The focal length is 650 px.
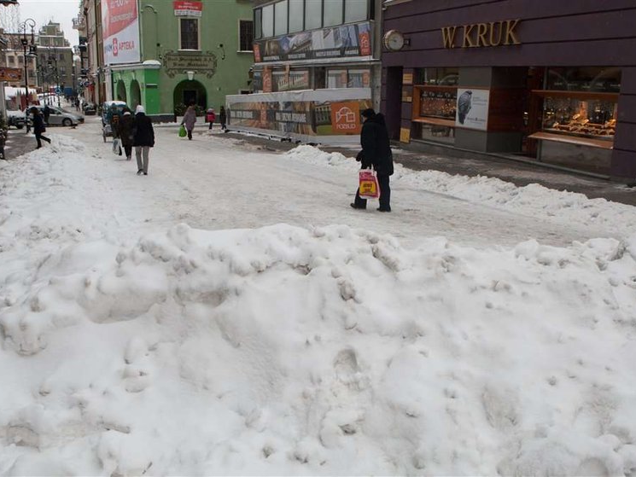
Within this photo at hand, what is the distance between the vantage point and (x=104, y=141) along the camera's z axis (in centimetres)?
2798

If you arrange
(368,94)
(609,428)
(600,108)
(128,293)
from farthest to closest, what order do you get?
(368,94)
(600,108)
(128,293)
(609,428)

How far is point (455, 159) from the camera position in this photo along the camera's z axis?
66.2ft

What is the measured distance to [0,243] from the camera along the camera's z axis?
879cm

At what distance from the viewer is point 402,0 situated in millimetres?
23908

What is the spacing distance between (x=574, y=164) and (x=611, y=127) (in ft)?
4.60

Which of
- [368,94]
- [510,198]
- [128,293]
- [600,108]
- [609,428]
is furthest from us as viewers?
[368,94]

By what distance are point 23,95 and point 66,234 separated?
65161mm

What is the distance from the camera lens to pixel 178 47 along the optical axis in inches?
1945

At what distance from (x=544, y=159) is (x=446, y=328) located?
1420 centimetres

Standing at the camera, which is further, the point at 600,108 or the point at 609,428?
the point at 600,108

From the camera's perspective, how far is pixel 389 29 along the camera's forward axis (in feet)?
83.3

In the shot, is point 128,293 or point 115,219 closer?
point 128,293

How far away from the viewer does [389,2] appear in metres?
24.9

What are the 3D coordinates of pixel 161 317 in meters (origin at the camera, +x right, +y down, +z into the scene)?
(-1.29, 0.66, 5.37)

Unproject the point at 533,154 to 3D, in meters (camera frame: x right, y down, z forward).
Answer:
(6.45, -2.53, 19.35)

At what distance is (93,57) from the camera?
78.1 meters

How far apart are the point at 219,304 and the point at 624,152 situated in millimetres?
12347

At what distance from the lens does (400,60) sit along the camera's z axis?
24.7 m

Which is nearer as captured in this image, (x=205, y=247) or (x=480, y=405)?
(x=480, y=405)

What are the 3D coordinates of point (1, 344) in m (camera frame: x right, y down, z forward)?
(-2.55, 0.85, 5.21)

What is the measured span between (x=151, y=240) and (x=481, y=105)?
52.2ft

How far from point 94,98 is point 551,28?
69.2m
